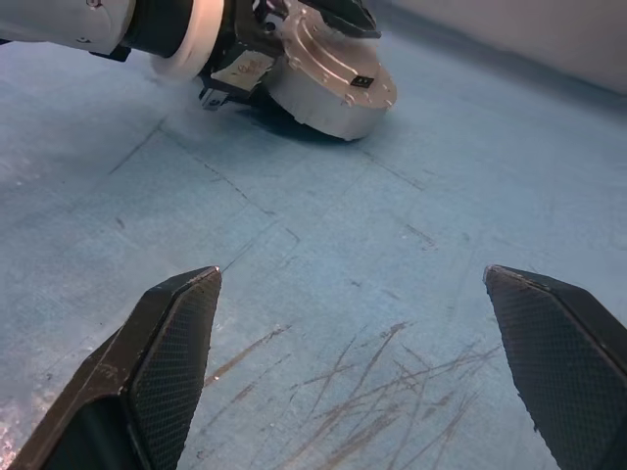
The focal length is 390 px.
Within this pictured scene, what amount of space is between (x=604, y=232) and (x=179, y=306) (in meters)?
0.274

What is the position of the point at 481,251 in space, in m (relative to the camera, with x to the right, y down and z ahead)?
(0.093, 0.008, 0.210)

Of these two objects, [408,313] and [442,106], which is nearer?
[408,313]

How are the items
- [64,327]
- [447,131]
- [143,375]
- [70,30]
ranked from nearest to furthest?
[143,375], [64,327], [70,30], [447,131]

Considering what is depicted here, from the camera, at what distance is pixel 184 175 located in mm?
205

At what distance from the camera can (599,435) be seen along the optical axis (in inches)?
2.49

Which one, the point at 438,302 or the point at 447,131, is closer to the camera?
the point at 438,302

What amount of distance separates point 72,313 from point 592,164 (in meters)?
0.370

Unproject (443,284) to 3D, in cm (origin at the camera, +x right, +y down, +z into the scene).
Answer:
(6.4, 2.3, 18.7)

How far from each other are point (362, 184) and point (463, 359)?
113 millimetres

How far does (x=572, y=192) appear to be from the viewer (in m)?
0.275

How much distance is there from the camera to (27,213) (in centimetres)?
16.7

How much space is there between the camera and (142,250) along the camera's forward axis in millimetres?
165

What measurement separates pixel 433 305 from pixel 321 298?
5.2cm

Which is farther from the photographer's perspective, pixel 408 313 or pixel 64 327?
pixel 408 313

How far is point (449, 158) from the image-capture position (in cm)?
27.4

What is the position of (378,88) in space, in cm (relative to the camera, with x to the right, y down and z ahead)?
(4.4, -9.5, 25.0)

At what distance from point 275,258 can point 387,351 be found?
6.3 centimetres

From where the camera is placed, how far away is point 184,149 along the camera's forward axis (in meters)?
0.220

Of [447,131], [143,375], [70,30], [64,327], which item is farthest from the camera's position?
[447,131]

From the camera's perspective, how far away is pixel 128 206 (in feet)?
0.596

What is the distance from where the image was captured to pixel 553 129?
1.146 feet

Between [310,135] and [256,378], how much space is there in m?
0.169
